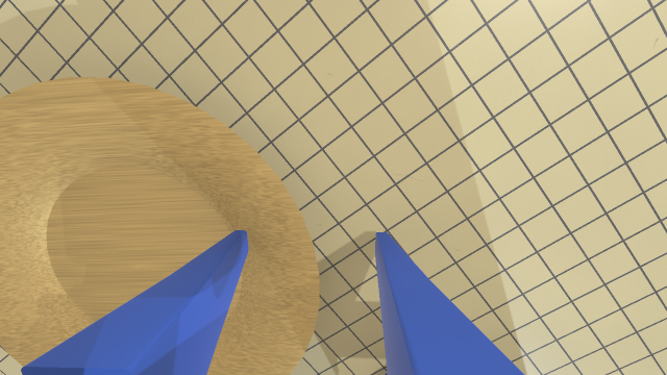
Please report the distance between the lens and the surface at <420, 76>.
Approximately 11.9cm.
Please report the distance between the lens and the plate near <139, 218>.
Approximately 14.0cm.
Please report the distance between the lens and the surface at <287, 65>.
Approximately 12.1cm.
Please report the distance between the lens and the surface at <397, 194>.
Approximately 13.2cm.
Please report the distance between the lens and the surface at <283, 60>.
Approximately 12.1cm.
Please report the distance between the lens and the surface at <361, 279>.
Approximately 14.5cm.
How far off is the surface at <294, 197> from whoever took this picture?
Approximately 13.6cm.
